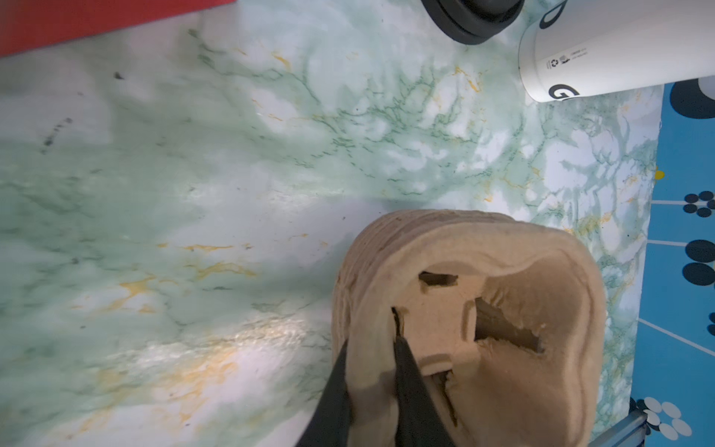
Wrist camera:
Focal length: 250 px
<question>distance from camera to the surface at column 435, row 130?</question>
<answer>17.1 centimeters.</answer>
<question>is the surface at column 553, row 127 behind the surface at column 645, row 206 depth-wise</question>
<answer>No.</answer>
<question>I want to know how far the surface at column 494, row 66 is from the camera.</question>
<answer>19.0 centimeters.</answer>
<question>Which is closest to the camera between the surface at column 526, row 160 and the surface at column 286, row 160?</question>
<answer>The surface at column 286, row 160.</answer>
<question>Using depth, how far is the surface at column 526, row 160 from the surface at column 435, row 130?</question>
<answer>10.0 centimeters.</answer>
